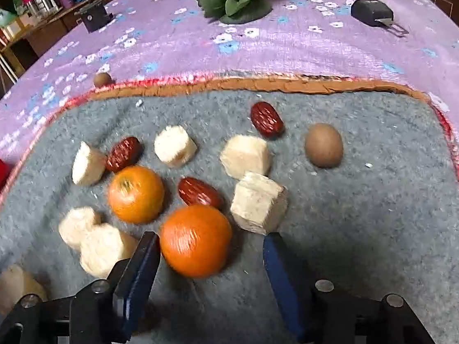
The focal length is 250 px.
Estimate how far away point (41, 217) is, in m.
0.17
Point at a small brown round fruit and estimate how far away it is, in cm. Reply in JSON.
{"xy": [323, 145], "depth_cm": 12.9}
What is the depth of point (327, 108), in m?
0.16
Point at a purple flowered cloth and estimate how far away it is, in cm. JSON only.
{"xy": [159, 33], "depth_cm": 32.5}
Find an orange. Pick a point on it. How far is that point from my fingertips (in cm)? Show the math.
Where the fingertips would meet: pixel (212, 242), depth ≈ 12.9 cm
Orange: pixel (195, 235), depth ≈ 10.5 cm
Forward = object depth - fingertip depth = 10.5 - 12.9 = -2.4 cm
Right of the fingertips ≈ -0.7 cm
Down from the fingertips ≈ -1.0 cm
Total distance = √(forward² + right² + down²) = √((-2.4)² + (-0.7)² + (-1.0)²) = 2.7 cm
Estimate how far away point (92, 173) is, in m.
0.17
